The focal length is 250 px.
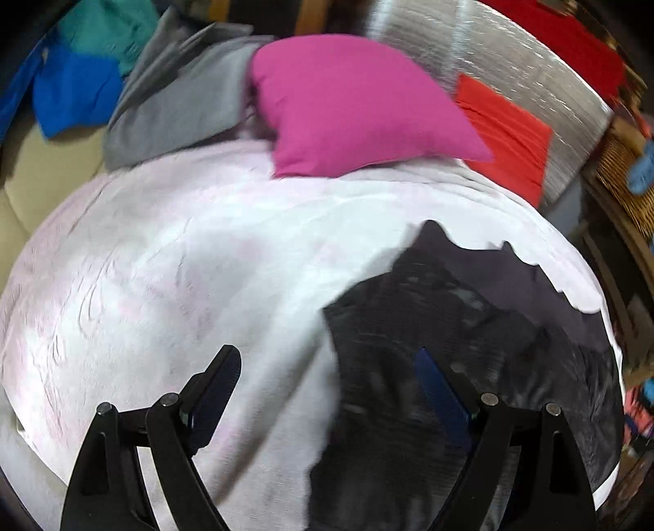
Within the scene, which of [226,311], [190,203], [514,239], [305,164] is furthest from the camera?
[514,239]

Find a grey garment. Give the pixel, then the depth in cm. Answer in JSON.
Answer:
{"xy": [180, 102], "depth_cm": 29.5}

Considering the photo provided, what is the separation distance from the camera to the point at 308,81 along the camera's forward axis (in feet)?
0.961

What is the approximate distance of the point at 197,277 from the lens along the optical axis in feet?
0.667

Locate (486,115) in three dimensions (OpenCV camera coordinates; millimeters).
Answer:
(531, -544, 572)

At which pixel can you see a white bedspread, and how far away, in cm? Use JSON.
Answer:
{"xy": [184, 266], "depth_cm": 20.7}

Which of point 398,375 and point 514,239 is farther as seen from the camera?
point 514,239

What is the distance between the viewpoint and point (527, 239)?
40.1cm

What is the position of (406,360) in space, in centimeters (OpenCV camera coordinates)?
(4.9, 4.9, 14.3)

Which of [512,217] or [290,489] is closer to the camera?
[290,489]

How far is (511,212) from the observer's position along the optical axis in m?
0.453

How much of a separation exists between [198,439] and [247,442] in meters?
0.097

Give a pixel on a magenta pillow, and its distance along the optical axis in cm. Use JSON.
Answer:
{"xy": [352, 102], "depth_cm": 29.4}

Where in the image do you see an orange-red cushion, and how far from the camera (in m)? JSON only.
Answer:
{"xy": [507, 131], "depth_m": 0.564}

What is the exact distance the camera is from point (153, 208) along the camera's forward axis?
0.243 m

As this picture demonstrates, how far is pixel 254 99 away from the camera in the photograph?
33.3cm

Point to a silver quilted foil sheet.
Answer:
(511, 53)

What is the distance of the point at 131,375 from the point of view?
0.463 ft

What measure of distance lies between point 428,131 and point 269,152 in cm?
25.7

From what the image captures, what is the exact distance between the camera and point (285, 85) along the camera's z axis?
29.9 centimetres

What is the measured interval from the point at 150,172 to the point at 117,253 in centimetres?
16.5

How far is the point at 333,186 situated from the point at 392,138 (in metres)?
0.122
